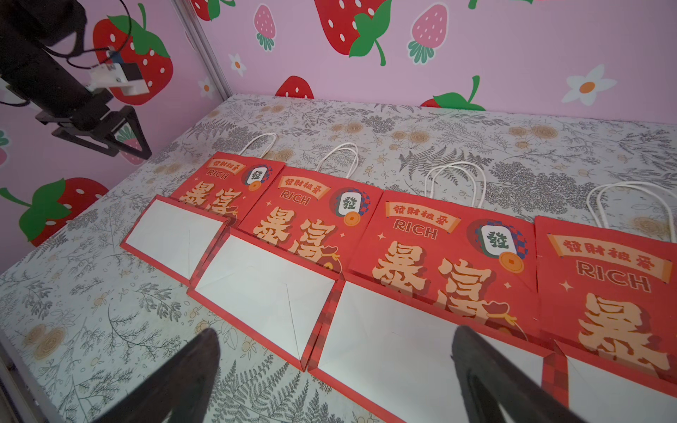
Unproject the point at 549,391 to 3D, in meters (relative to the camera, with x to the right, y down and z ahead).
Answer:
(0.189, 0.150, 0.208)

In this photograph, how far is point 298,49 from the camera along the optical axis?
0.606m

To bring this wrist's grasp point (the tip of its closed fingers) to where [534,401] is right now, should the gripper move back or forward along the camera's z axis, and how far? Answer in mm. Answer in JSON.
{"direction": "back", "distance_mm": 35}

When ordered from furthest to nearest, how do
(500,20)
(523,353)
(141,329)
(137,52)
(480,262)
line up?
1. (137,52)
2. (500,20)
3. (141,329)
4. (480,262)
5. (523,353)

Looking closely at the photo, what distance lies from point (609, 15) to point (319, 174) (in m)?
0.496

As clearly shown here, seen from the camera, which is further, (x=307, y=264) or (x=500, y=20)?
(x=500, y=20)

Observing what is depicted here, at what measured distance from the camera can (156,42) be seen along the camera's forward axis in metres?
0.632

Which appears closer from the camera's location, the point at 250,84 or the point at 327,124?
the point at 327,124

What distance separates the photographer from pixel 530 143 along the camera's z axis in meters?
0.423

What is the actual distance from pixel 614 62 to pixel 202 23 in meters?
0.935

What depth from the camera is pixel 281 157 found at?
20.89 inches

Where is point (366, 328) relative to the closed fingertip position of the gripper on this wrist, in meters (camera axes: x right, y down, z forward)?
(0.036, 0.075, 0.170)

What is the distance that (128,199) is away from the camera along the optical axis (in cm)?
53.1

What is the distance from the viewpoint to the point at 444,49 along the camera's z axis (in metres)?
0.471

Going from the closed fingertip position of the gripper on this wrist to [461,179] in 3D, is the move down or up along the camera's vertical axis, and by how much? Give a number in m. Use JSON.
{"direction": "up", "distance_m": 0.094}

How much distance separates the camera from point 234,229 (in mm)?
397

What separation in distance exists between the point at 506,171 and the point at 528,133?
4.60 inches

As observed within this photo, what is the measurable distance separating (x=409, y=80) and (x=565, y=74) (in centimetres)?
26.8

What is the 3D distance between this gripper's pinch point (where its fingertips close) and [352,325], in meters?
0.192

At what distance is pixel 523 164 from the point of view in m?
0.395

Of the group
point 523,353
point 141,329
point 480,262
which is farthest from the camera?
point 141,329

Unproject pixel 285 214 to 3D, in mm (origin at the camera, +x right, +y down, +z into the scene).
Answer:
(-85, 11, 409)

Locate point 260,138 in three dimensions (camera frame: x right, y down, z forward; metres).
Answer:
(-0.187, -0.163, 0.597)

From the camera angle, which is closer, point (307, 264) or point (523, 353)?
point (523, 353)

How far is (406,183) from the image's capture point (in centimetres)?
41.4

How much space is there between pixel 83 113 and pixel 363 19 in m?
0.510

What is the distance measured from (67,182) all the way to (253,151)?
430 millimetres
